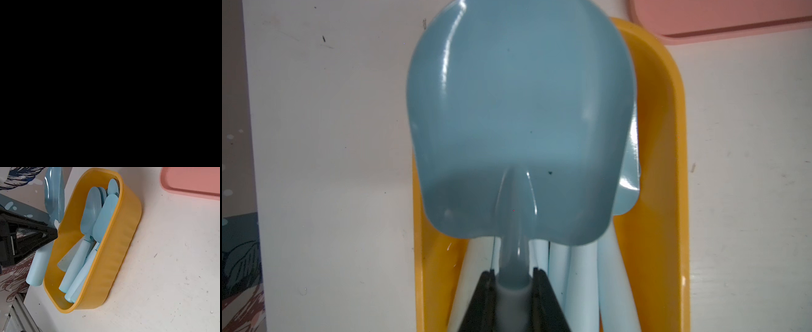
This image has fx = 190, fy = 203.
Depth check: is the surface at <133, 281> in front of the surface at <69, 182> from the camera's point of view?
yes

Depth check: is the surface at <84, 241> in front of the surface at <23, 239> from the camera's point of view?
no

What is the depth value of the yellow storage box @ <120, 244> (mm)?
about 335 mm

